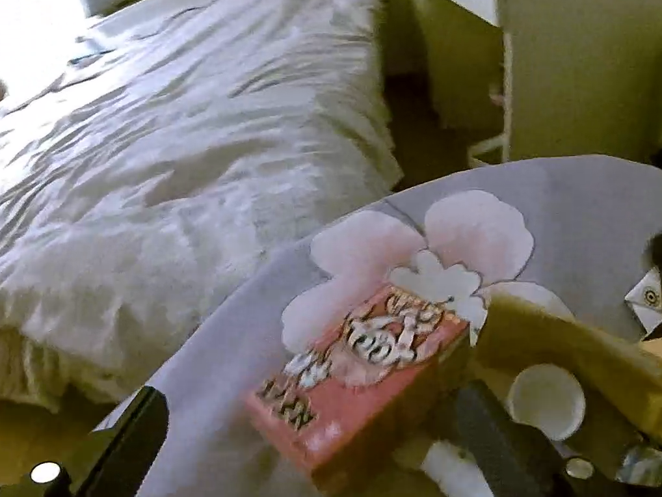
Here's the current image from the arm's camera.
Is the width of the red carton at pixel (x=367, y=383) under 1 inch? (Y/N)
N
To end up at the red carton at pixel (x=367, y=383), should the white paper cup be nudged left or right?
left
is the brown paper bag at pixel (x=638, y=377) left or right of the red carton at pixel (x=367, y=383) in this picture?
right
